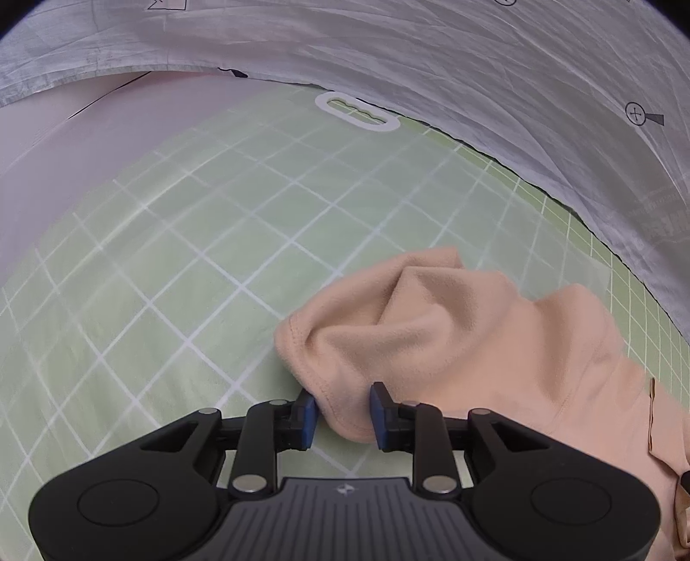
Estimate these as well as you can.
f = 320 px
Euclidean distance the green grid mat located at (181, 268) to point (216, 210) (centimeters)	5.2
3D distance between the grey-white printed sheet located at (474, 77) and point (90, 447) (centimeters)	46.4
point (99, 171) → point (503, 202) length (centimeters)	38.5
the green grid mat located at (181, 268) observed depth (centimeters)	18.5
